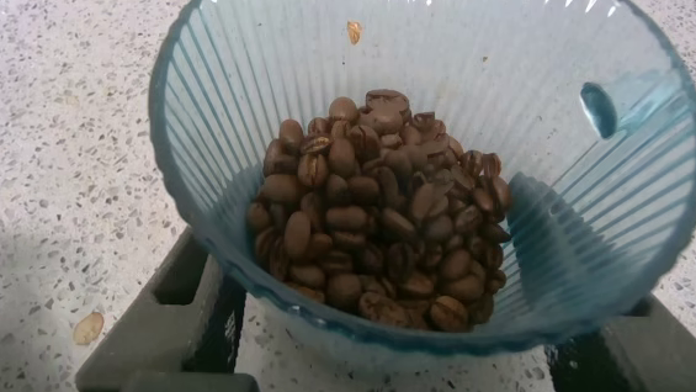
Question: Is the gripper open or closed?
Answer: Open, around the cup.

Question: Compared with the surface at 692,322, is the surface at 455,199 farther from the camera?
Answer: no

Question: nearer the camera? the surface at 542,93 or the surface at 90,36
Answer: surface at 542,93

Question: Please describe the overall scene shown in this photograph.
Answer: A translucent, blue-tinted ribbed cup containing brown coffee beans is seen from above, over a pale speckled surface. Dark gripper fingers are visible on either side of the cup near the bottom of the view. A small tan flake lies on the surface to the left.

Question: What's the distance from my viewpoint to the speckled grey counter at pixel 47,163? I need it in mm.
Answer: 181

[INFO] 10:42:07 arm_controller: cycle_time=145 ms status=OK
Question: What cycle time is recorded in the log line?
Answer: 145 ms

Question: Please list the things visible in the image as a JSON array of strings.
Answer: ["translucent ribbed cup", "coffee beans", "speckled counter", "gripper fingers", "small tan flake"]

